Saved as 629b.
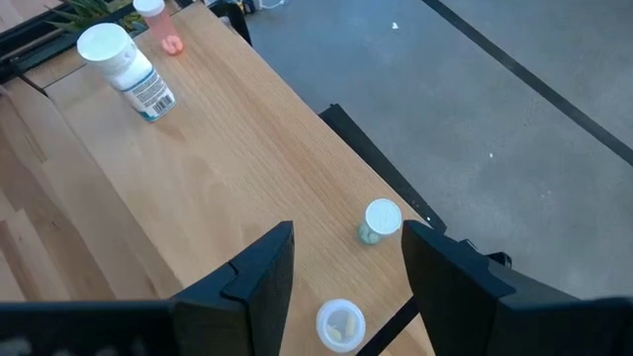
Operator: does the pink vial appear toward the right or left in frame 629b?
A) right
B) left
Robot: B) left
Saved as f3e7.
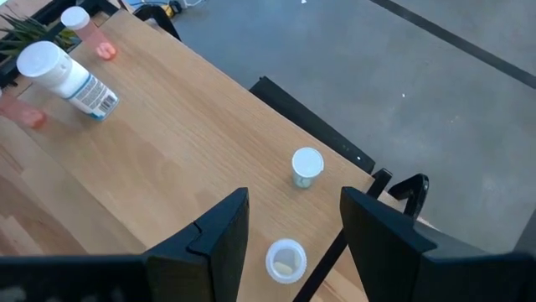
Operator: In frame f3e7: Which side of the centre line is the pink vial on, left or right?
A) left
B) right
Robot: A) left
